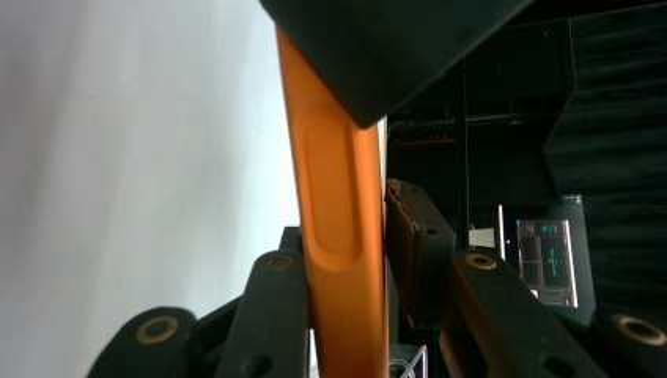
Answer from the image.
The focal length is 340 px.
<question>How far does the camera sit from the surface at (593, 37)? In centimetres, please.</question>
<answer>203.7 cm</answer>
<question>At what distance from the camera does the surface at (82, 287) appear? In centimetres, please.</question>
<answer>12.0 cm</answer>
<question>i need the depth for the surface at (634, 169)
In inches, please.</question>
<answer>78.4 in</answer>
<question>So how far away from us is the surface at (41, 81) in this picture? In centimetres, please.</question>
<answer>11.1 cm</answer>
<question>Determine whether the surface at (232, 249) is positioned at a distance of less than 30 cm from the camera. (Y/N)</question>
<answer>Y</answer>
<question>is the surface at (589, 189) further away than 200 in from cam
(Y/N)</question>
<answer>N</answer>
